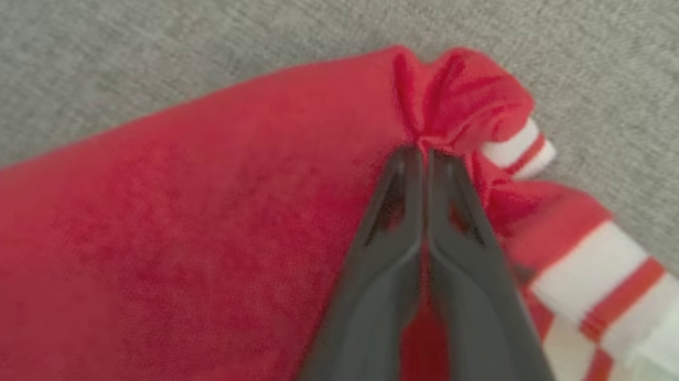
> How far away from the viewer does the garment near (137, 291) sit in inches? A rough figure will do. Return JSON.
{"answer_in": 4}
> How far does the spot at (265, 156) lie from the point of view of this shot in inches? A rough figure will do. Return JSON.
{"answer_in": 4}
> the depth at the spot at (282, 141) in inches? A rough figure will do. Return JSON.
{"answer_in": 4}
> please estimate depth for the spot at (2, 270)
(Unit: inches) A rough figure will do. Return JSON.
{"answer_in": 4}
